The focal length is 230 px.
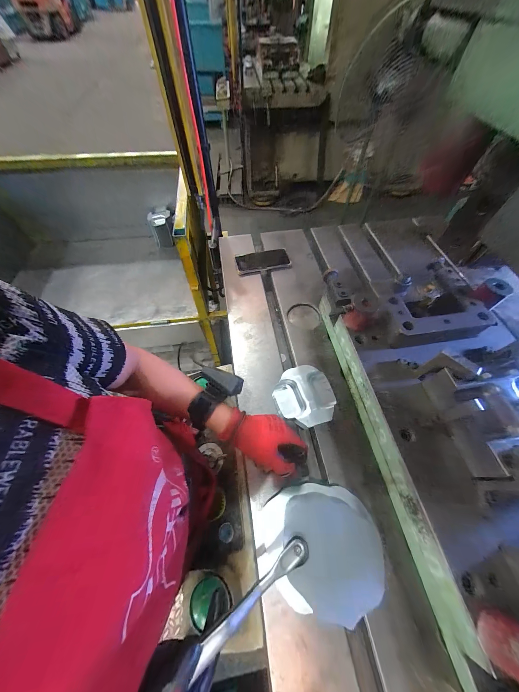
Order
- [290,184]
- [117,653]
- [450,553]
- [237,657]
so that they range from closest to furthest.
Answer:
[117,653] < [450,553] < [237,657] < [290,184]

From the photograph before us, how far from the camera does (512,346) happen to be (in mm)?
372

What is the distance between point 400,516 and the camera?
0.372m

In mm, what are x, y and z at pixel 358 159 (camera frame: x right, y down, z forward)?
(822, -1548, 1911)

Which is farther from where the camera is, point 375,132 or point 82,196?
point 375,132

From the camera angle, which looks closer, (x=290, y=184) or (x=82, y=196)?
(x=82, y=196)

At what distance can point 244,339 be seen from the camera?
56.3 cm

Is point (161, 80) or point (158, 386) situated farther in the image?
point (161, 80)

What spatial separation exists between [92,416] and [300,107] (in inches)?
103.55

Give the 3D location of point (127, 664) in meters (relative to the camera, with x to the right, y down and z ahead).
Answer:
(-0.101, 0.244, 0.177)

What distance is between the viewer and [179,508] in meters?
0.231

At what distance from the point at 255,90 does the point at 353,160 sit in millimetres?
922

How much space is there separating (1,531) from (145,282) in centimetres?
114.6

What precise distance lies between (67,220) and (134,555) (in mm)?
1582

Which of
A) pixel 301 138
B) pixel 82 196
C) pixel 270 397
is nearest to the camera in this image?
pixel 270 397

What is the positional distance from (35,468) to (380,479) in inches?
18.49

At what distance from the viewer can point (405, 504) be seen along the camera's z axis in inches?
14.01

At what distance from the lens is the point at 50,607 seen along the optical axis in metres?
0.135

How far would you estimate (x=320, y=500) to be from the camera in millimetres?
355

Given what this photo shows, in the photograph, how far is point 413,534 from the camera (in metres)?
0.348

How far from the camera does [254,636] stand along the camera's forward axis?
1.197ft

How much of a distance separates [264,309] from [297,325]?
9.5 centimetres

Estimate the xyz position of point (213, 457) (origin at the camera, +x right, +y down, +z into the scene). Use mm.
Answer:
(-98, 240, 496)
